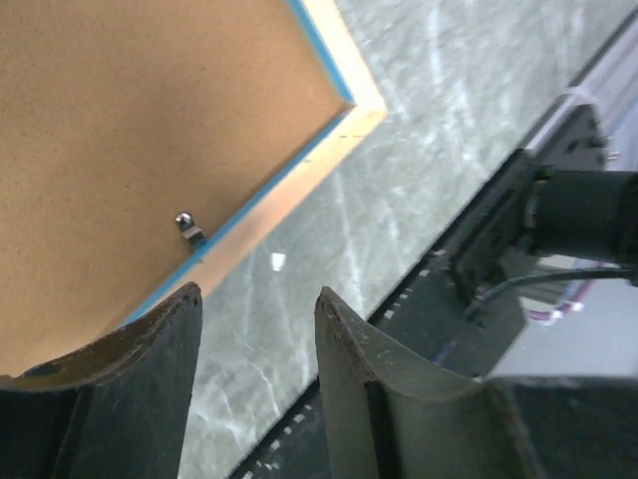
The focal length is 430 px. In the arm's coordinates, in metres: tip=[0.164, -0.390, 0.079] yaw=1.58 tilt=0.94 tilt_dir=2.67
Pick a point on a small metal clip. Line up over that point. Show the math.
Small metal clip: pixel (190, 230)
Spot straight below the gripper: (194, 269)
Gap right in the image ≈ -0.002 m
Gap up in the image ≈ 0.018 m
Image right, in the arm's axes = (cos(yaw), sin(yaw)) = (cos(1.58), sin(1.58)) = (-0.009, 1.000)
Image up, in the arm's axes = (-sin(yaw), cos(yaw)) = (-1.000, -0.009)
Move = gap right × image right + gap up × image up = -0.002 × (-0.009, 1.000) + 0.018 × (-1.000, -0.009) = (-0.018, -0.002) m
Goal = tip + move = (0.164, -0.390) + (-0.018, -0.002) = (0.146, -0.392) m
Distance to move = √((-0.018)² + (-0.002)²) = 0.018 m
Lined up before moving (within 0.02 m)? 0.018 < 0.02, so yes
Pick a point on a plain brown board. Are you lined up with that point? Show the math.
Plain brown board: pixel (64, 119)
Spot straight below the gripper: (194, 269)
Gap right in the image ≈ -0.053 m
Gap up in the image ≈ 0.062 m
Image right, in the arm's axes = (cos(yaw), sin(yaw)) = (cos(1.58), sin(1.58)) = (-0.009, 1.000)
Image up, in the arm's axes = (-sin(yaw), cos(yaw)) = (-1.000, -0.009)
Move = gap right × image right + gap up × image up = -0.053 × (-0.009, 1.000) + 0.062 × (-1.000, -0.009) = (-0.062, -0.054) m
Goal = tip + move = (0.164, -0.390) + (-0.062, -0.054) = (0.102, -0.444) m
Distance to move = √((-0.062)² + (-0.054)²) = 0.082 m
Lined up (within 0.02 m)? 0.082 ≥ 0.02, so no
